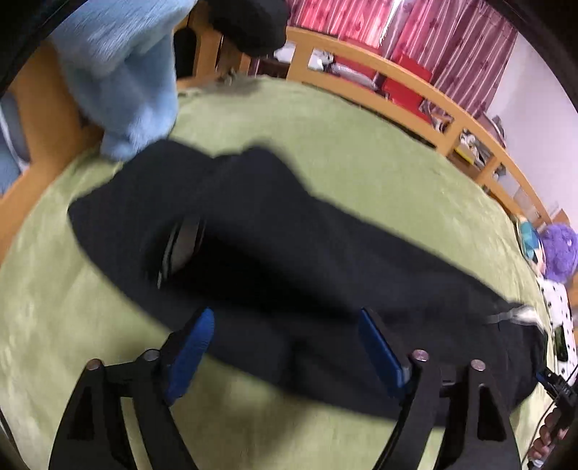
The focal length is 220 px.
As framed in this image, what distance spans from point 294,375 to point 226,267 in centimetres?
11.5

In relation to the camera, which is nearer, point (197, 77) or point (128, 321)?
point (128, 321)

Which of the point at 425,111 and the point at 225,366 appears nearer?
the point at 225,366

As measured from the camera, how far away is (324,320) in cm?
18.8

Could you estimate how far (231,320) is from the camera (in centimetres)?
17.9

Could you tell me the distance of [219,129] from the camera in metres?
0.373

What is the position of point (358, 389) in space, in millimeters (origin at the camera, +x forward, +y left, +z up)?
(163, -66, -123)

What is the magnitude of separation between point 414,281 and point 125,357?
12.99 inches

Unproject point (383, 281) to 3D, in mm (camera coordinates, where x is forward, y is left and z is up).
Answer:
(239, -114, -35)

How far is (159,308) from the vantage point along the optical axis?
0.168 m

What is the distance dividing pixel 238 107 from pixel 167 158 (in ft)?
1.008

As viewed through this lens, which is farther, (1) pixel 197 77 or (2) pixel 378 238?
(1) pixel 197 77

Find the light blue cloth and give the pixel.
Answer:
(122, 72)

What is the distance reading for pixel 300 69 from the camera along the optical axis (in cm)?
62.2

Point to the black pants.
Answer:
(289,253)

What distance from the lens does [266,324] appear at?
186 mm

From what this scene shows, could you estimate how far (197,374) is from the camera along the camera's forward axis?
0.484ft

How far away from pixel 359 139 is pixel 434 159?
36.2cm

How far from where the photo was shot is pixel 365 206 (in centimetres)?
33.6
